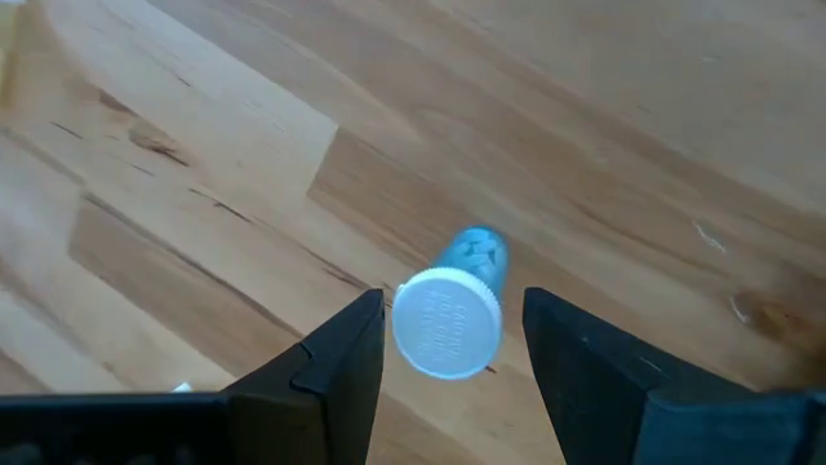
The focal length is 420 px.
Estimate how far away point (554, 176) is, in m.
0.14
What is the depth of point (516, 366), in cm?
16.2
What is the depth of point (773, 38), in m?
0.12
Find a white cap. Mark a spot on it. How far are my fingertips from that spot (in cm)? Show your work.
Where the fingertips would meet: pixel (462, 303), depth ≈ 10.9 cm
White cap: pixel (445, 305), depth ≈ 9.4 cm
Forward = object depth − fingertip depth = 9.4 − 10.9 = -1.5 cm
Right of the fingertips ≈ -0.5 cm
Down from the fingertips ≈ -0.2 cm
Straight-line distance = √(forward² + right² + down²) = √((-1.5)² + (-0.5)² + (-0.2)²) = 1.6 cm
